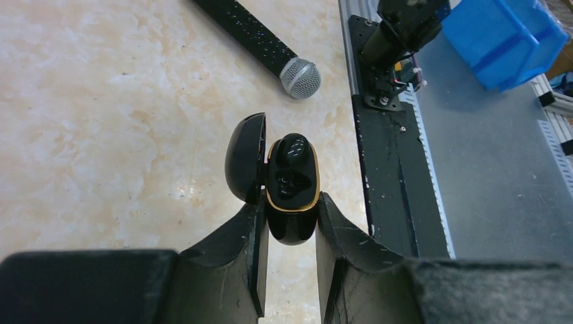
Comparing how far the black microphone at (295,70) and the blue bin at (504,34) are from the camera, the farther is the blue bin.
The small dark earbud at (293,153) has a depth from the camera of 12.8 centimeters.
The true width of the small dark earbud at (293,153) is 1.4 centimeters.
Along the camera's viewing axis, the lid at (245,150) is 12.1 centimeters out.
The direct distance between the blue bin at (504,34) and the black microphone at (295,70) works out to 43.8 centimeters.
